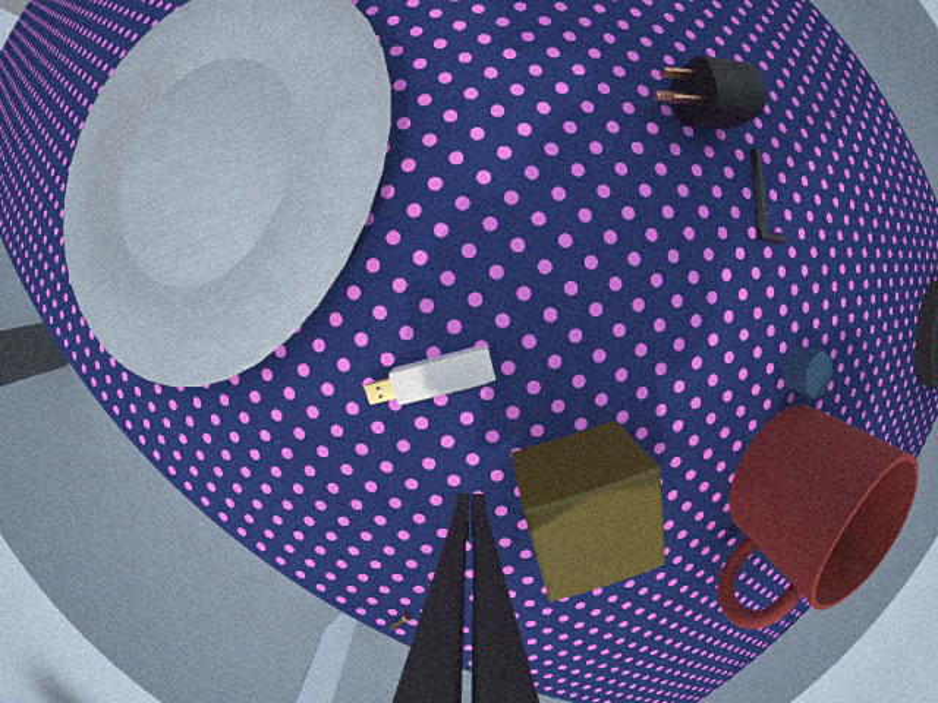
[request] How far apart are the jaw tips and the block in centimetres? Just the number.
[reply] 4.5
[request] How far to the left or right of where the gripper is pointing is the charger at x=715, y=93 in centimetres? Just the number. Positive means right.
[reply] 9.4
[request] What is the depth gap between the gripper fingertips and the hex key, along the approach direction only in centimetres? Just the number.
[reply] 4.4
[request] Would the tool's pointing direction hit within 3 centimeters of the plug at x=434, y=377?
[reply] no
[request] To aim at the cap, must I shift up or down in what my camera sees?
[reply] up
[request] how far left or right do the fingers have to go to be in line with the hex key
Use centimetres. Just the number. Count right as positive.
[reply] 14.0
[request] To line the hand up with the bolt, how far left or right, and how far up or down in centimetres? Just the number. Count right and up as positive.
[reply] -4.0, -10.9
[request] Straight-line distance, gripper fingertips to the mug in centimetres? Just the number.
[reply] 14.9
